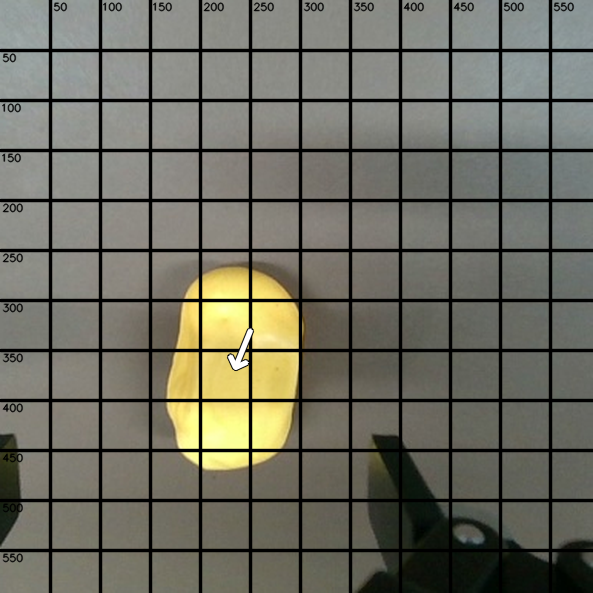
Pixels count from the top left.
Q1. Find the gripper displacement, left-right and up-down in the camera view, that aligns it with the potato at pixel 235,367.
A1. Just 12 millimeters right and 11 millimeters up.

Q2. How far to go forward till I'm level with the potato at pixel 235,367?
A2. About 64 millimeters.

